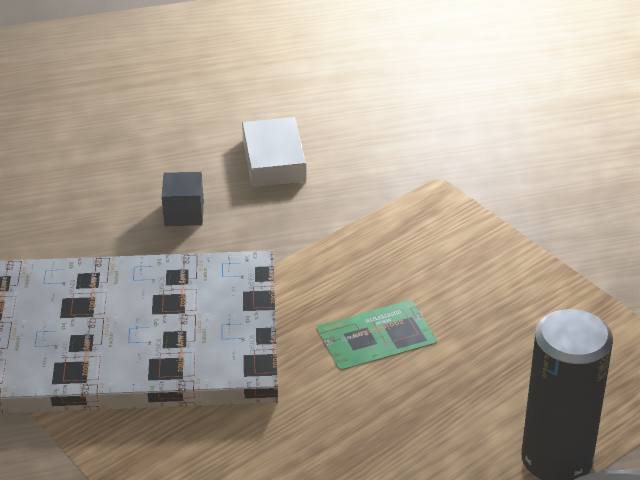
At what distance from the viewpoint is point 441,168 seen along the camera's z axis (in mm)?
1382

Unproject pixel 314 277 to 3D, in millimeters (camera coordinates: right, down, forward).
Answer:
(-5, 32, 1269)

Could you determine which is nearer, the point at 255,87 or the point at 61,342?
the point at 61,342

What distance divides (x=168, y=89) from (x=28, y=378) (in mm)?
423

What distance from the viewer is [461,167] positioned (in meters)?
1.38

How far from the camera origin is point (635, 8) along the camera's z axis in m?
1.59

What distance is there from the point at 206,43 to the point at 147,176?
227 millimetres

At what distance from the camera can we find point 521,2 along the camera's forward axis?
63.05 inches

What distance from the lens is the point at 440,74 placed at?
4.918ft

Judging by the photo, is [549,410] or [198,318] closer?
[549,410]

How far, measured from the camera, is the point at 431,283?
1261 mm

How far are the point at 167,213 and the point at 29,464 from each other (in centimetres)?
28.9

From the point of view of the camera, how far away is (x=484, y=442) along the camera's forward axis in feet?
3.69

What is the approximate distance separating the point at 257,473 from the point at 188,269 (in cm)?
21.9

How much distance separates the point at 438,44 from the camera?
154.1cm

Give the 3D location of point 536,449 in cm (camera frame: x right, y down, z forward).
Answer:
(15.6, 15.1, 107.6)

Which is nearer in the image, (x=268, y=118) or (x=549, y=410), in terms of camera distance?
(x=549, y=410)
